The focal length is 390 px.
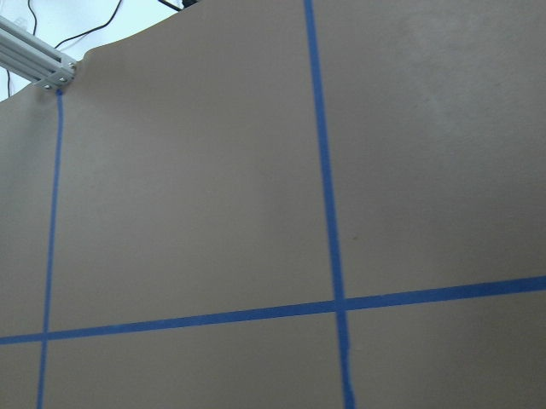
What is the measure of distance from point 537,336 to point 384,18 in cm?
31.2

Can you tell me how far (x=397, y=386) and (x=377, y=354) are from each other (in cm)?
2.8

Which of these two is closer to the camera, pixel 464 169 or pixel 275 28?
pixel 464 169

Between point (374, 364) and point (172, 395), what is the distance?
0.697ft

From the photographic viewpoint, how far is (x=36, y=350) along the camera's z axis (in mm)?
507

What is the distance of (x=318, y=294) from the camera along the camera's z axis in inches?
14.20

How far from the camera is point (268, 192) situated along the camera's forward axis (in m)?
0.407

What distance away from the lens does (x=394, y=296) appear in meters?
0.331

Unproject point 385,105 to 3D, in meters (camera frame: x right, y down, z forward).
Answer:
(0.106, -0.093, 0.372)

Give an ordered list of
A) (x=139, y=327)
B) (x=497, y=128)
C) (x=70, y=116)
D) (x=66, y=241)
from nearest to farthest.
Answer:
(x=497, y=128) → (x=139, y=327) → (x=66, y=241) → (x=70, y=116)

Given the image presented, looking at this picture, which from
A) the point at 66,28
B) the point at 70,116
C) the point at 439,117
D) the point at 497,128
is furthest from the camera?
the point at 66,28

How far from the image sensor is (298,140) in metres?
0.405

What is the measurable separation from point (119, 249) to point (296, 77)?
0.292 m

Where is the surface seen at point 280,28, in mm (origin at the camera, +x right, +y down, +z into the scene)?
(8, -198, 446)

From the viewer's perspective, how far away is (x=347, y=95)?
1.283ft

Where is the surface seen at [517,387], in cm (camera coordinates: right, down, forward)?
(17.6, 13.3, 28.2)

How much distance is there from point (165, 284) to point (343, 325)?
0.205 meters

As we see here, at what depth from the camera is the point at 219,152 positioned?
446 millimetres

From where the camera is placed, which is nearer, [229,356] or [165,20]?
[229,356]

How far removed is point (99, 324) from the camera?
470mm

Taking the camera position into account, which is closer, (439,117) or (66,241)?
(439,117)

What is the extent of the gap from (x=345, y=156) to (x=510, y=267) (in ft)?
0.546

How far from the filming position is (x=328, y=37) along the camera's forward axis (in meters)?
0.416
